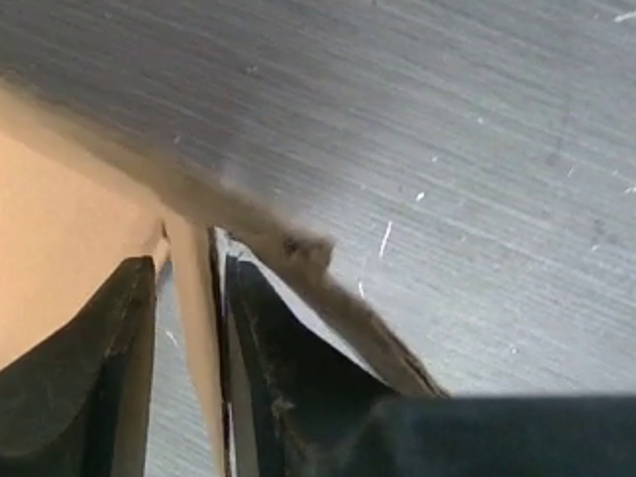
> Could you estimate how far pixel (289, 197) is from the camera (centimeters)? Reply in plain English.
It's roughly 35.9 centimetres from the lens.
> Could you estimate how far pixel (71, 203) is from the camera (centimeters)? Reply in plain English.
It's roughly 35.4 centimetres from the lens.
> Could you estimate how far pixel (36, 371) is from the camera (centimeters)? Reply in plain English.
It's roughly 8.8 centimetres from the lens.
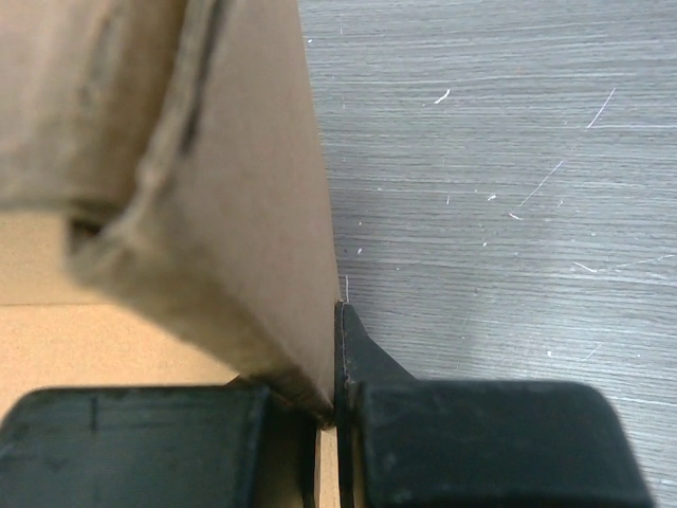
> Could you estimate how far pixel (471, 56) is from the camera (centimeters)? Reply in plain English.
It's roughly 26.4 centimetres from the lens.
> Could you estimate how far pixel (553, 345) is from the camera (centimeters)? Reply in plain English.
It's roughly 23.5 centimetres from the lens.
> Could you estimate how far pixel (506, 113) is from the camera (centimeters)? Reply in plain English.
It's roughly 25.5 centimetres from the lens.
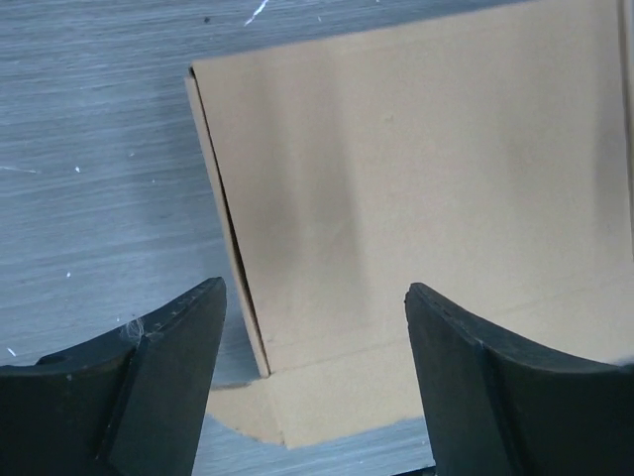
> Could you estimate how far pixel (556, 215) is from the camera (centimeters)? Reply in plain English.
It's roughly 23.8 centimetres from the lens.
> Could you estimate how far pixel (235, 148) is from the camera (centimeters)? Reply in plain English.
It's roughly 20.9 centimetres from the lens.
> Could you estimate how far pixel (335, 288) is from the camera (centimeters)? Reply in plain English.
It's roughly 22.9 centimetres from the lens.
